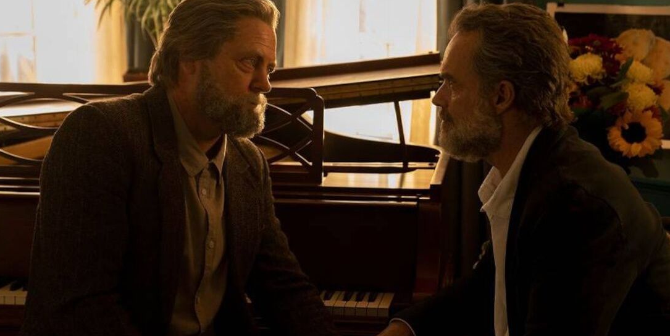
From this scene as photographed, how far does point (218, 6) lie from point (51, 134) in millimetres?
852

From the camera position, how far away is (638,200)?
160cm

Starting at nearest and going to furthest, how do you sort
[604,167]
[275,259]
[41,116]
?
1. [604,167]
2. [275,259]
3. [41,116]

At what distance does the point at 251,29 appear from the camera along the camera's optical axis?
212 centimetres

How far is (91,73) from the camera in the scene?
486 cm

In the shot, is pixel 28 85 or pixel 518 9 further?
pixel 28 85

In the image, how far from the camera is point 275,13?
2.21 metres

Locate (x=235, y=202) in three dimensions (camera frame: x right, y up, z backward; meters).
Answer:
(-0.25, -0.09, -2.16)

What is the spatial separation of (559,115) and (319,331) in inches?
31.8

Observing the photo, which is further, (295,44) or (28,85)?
(295,44)

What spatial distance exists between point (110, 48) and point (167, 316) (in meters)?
3.26

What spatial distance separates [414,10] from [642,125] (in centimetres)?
187

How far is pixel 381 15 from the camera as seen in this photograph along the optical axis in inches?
181

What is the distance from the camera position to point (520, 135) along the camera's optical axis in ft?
5.97

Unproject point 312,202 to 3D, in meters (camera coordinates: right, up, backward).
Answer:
(-0.07, -0.10, -2.56)

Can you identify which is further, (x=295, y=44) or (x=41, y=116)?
(x=295, y=44)

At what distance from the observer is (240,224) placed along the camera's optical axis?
7.05 feet

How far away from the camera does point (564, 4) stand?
3991mm

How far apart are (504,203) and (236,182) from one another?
722mm

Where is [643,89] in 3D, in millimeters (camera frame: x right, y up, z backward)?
(1038, 264, -2893)

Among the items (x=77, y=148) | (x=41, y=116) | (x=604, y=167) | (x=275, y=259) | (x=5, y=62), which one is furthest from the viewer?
(x=5, y=62)

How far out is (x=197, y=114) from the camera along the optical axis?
2122mm

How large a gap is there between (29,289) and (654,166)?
2.58 meters
